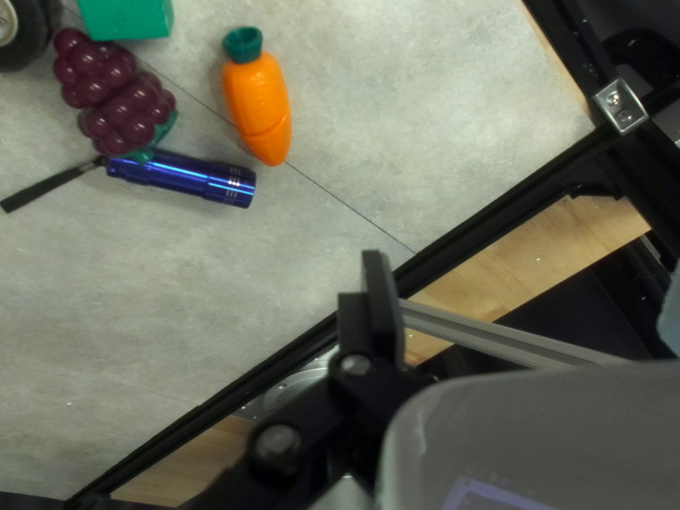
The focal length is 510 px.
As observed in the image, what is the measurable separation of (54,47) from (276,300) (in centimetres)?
24.7

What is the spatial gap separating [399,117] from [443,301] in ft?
0.697

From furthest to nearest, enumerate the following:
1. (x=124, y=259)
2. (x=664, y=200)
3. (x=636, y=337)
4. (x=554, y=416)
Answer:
(x=636, y=337)
(x=124, y=259)
(x=664, y=200)
(x=554, y=416)

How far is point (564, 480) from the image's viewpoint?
0.214ft

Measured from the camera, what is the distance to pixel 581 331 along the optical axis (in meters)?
0.590

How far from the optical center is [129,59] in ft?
0.846

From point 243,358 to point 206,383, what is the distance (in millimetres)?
57

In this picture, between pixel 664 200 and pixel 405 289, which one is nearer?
pixel 664 200

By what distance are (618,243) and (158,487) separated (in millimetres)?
643

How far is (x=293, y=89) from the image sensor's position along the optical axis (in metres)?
0.302

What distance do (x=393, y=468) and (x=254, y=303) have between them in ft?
1.244

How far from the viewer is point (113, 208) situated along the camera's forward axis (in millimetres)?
348

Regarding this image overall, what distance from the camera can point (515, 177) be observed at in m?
0.377

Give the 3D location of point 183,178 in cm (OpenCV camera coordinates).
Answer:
(-9.6, -4.7, 31.3)

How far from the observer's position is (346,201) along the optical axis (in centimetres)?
37.2

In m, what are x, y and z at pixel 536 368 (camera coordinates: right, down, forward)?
(0.125, 0.072, 0.323)

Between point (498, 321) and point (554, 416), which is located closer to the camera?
point (554, 416)

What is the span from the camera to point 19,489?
0.640 meters

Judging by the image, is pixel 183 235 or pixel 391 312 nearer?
pixel 391 312

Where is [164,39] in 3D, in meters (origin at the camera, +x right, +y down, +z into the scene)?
(-0.093, -0.114, 0.271)

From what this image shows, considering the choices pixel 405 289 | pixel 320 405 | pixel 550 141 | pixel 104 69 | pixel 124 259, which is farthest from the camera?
pixel 405 289

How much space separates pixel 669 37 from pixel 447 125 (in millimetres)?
159

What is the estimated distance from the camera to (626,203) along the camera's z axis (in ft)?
1.372
